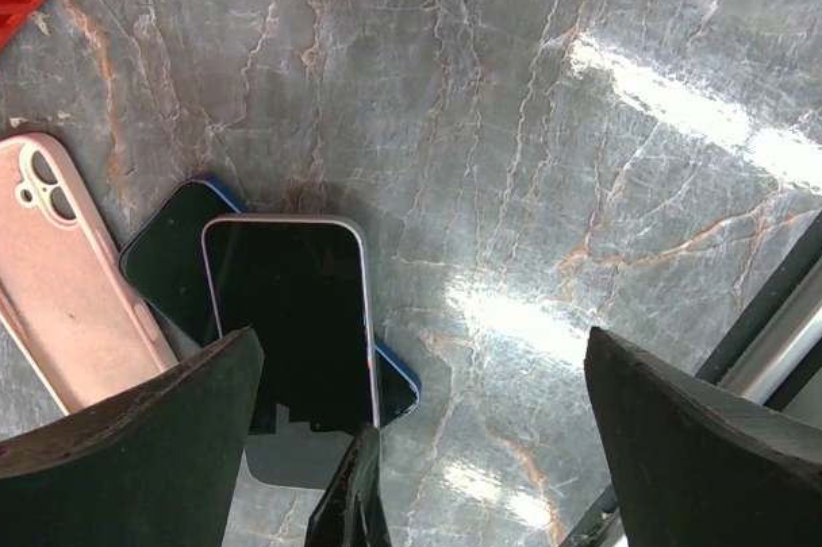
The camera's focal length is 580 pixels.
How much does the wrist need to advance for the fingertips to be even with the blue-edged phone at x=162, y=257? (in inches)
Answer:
about 3.7in
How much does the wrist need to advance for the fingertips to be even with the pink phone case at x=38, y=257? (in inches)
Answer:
about 4.2in
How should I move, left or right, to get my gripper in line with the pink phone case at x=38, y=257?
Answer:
left
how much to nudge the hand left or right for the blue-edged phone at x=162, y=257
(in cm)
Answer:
left 11.8cm
